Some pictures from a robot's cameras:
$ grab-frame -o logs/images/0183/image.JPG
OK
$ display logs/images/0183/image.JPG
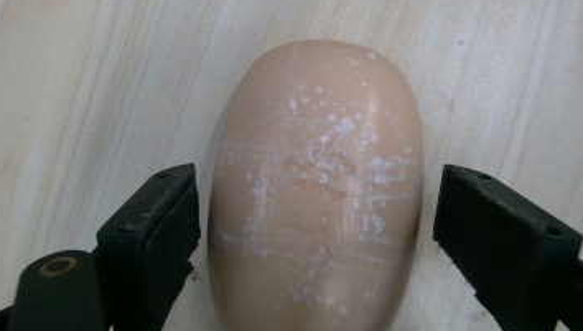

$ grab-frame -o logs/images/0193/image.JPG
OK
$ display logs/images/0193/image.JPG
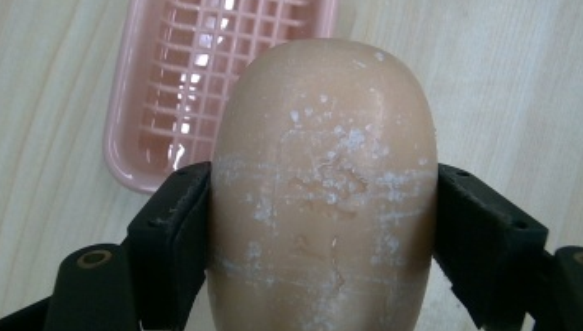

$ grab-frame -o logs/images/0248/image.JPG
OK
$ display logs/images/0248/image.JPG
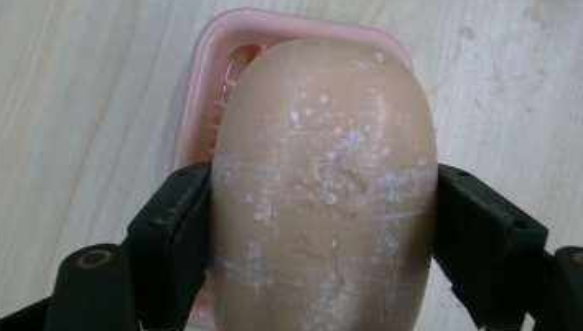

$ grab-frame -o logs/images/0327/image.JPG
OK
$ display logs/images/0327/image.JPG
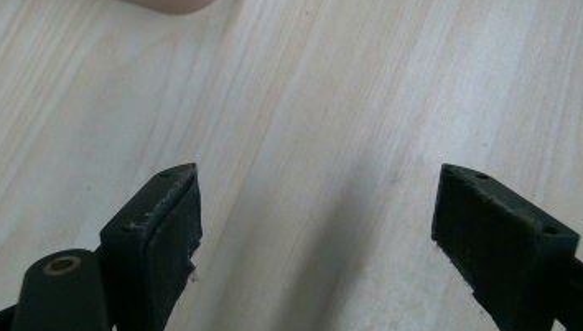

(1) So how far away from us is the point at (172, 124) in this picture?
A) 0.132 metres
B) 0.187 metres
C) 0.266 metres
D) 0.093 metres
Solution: A
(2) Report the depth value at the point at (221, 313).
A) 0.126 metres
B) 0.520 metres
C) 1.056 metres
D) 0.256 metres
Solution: A
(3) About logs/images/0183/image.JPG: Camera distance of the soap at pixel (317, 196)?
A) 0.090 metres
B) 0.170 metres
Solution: A
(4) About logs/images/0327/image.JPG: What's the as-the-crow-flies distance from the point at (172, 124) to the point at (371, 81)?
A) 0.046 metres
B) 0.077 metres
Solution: B
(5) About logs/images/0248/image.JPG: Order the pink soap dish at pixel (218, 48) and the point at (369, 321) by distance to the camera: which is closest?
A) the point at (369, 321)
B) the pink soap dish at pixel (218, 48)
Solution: A
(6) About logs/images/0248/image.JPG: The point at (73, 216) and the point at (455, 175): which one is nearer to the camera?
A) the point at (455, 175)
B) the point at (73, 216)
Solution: A
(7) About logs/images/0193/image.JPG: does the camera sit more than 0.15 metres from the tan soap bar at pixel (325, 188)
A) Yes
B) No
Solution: B
